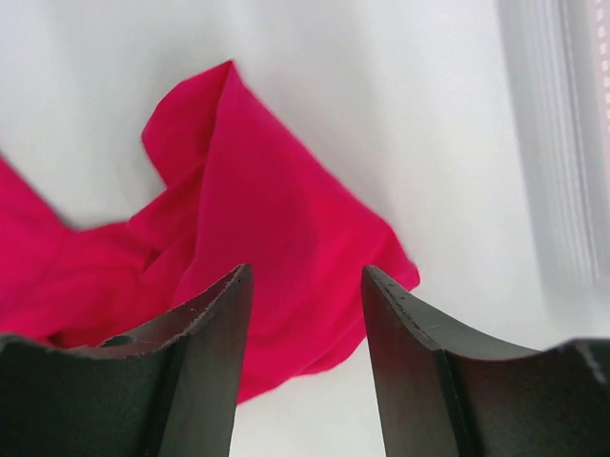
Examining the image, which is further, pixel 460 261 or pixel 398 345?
pixel 460 261

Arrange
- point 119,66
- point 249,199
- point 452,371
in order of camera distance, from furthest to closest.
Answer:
point 119,66 > point 249,199 > point 452,371

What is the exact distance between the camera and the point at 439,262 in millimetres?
279

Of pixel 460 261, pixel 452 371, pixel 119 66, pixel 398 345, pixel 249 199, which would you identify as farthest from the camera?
pixel 460 261

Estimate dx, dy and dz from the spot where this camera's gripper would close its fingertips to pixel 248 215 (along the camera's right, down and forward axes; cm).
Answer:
(-3.5, -2.6, 7.0)

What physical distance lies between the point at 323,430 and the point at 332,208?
186 mm

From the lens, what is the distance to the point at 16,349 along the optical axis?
0.036m

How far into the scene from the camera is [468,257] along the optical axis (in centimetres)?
28.0

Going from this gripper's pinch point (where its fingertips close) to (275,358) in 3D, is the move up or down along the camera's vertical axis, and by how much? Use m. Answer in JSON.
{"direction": "down", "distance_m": 0.059}

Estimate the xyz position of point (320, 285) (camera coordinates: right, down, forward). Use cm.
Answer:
(0.7, 3.3, 22.8)

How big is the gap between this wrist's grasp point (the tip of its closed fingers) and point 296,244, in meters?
0.076

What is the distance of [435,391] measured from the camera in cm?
6.3

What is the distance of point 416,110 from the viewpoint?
0.852ft

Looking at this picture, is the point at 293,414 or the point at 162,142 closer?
the point at 162,142

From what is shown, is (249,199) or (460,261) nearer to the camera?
(249,199)

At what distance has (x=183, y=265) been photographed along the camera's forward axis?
22.5 cm

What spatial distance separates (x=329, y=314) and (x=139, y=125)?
0.176 metres

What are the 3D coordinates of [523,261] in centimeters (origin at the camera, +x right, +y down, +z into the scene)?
(16.5, 2.3, 28.4)

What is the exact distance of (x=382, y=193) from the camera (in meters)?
0.268

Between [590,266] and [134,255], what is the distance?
342 mm

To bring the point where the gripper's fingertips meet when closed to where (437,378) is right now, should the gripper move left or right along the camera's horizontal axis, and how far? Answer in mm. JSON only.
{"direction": "right", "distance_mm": 23}

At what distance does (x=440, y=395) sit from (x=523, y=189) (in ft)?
0.858

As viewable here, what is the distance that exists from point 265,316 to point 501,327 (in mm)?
194

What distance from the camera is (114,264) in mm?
255

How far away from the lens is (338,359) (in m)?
0.271

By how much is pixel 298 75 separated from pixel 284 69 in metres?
0.010

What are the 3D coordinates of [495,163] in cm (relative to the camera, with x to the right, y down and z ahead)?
(13.5, -5.0, 27.0)
